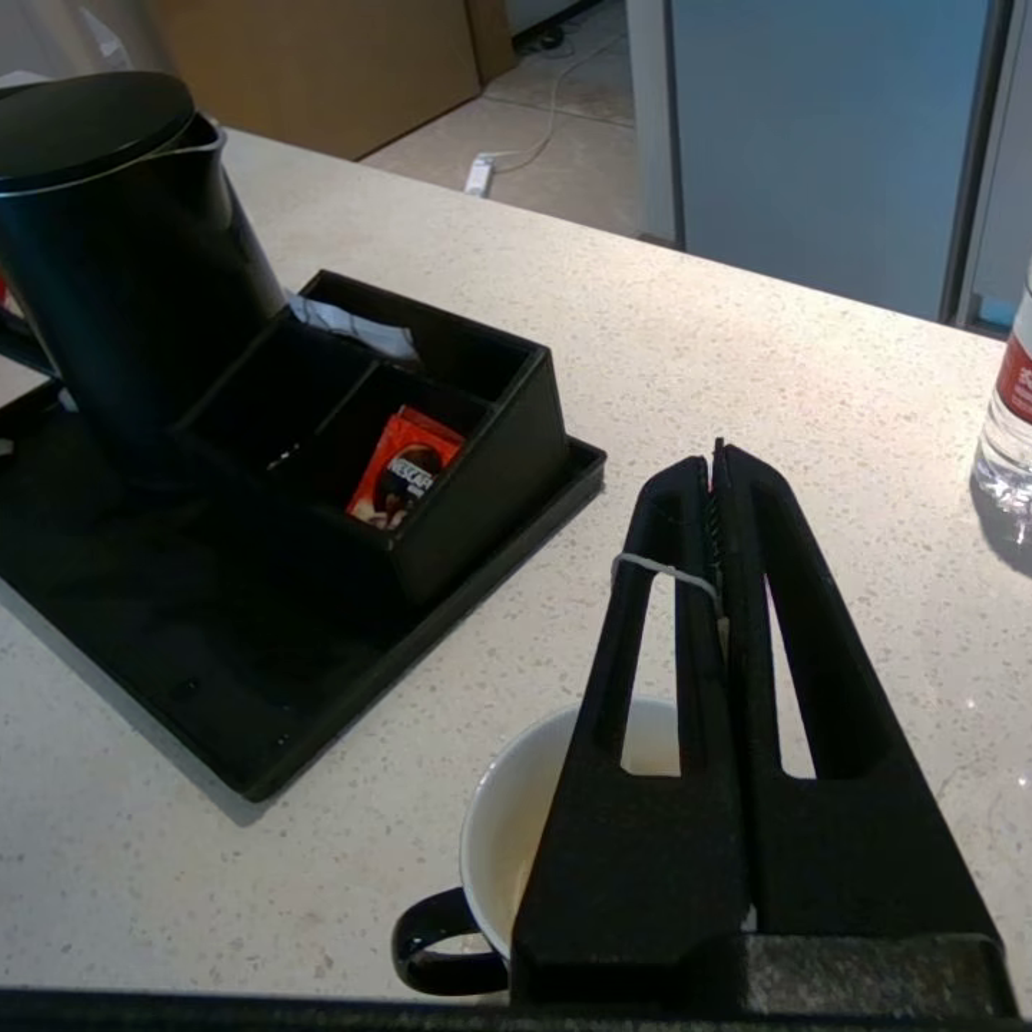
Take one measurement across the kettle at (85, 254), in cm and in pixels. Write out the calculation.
True size ≈ 21.0 cm
Edges: (24, 89), (172, 487)
Apparent size = √((172 − 24)² + (487 − 89)²) = 425 px
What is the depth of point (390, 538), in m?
0.396
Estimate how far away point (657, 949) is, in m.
0.066
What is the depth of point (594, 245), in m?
0.671
